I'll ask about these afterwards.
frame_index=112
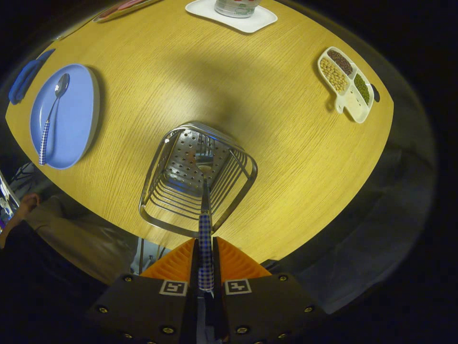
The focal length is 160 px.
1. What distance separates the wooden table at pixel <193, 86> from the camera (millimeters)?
170 mm
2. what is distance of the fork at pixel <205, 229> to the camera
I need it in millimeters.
130 mm
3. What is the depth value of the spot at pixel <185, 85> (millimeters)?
167 mm
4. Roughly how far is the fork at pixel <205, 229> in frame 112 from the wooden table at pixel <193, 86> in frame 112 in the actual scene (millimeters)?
192 mm
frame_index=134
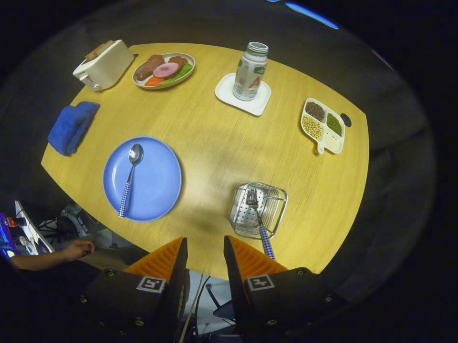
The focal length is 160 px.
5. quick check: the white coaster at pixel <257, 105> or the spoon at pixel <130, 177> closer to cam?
The spoon
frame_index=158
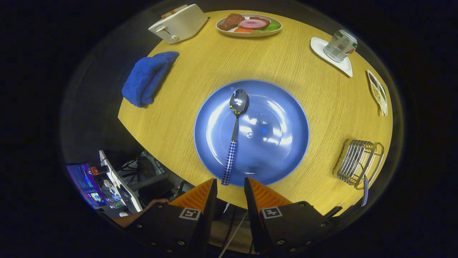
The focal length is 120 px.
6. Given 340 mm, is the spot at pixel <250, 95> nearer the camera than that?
Yes
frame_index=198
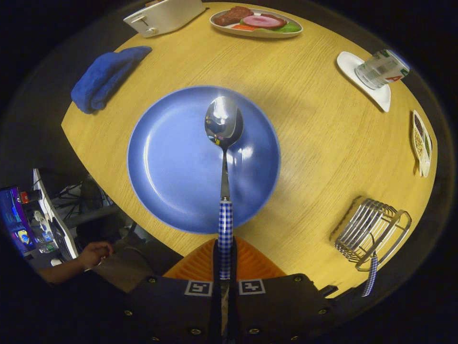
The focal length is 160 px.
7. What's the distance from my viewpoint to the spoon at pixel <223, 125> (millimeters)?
153 mm
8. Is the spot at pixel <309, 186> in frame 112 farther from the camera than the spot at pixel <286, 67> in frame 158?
Yes
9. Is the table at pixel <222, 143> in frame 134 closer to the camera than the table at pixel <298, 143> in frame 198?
No
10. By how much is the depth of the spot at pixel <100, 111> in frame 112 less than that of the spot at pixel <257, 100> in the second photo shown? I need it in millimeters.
225 mm
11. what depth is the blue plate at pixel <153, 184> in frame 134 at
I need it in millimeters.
318 mm
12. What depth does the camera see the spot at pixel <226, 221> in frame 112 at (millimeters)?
264 mm
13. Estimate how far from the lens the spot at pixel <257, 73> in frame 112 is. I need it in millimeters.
172 mm
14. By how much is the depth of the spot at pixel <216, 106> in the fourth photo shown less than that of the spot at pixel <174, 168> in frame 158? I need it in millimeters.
108 mm
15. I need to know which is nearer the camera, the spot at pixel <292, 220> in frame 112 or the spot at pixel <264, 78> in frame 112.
The spot at pixel <264, 78> in frame 112
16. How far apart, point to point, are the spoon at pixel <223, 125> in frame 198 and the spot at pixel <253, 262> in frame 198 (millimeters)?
142 mm
